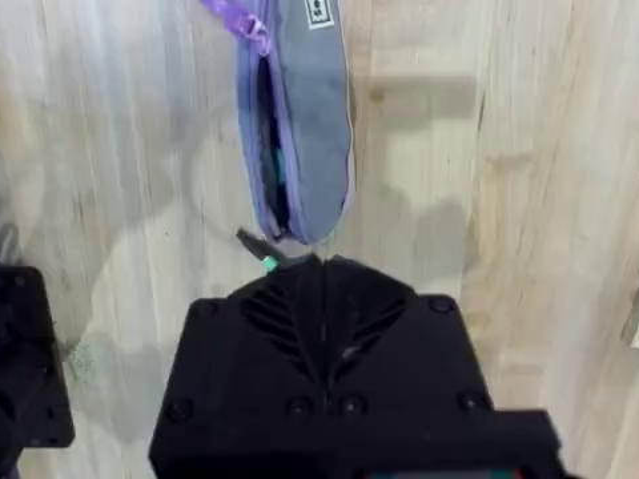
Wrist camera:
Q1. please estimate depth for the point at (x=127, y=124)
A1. Approx. 39.4 cm

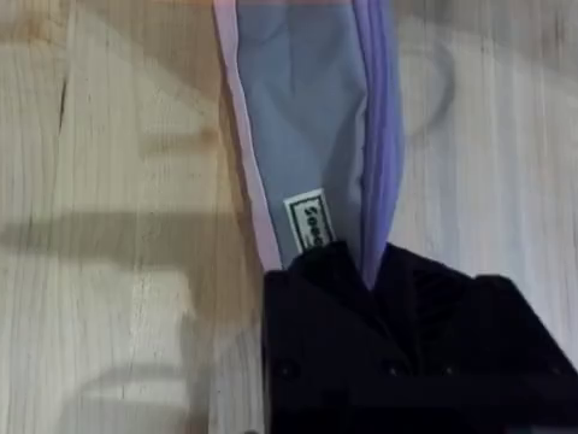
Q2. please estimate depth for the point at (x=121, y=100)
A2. Approx. 25.3 cm

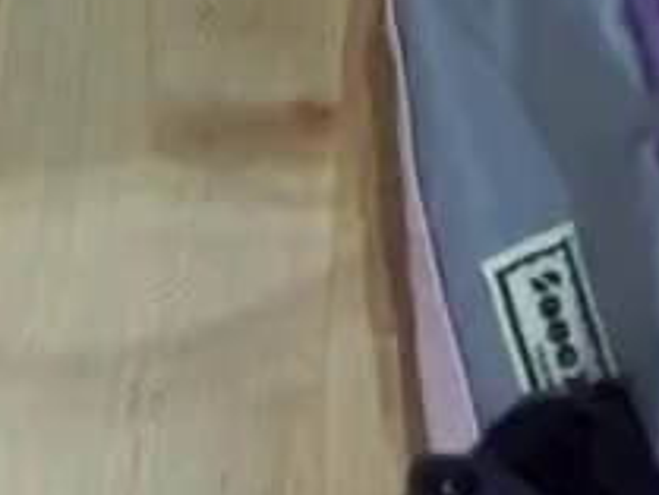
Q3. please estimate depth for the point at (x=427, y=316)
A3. Approx. 27.2 cm

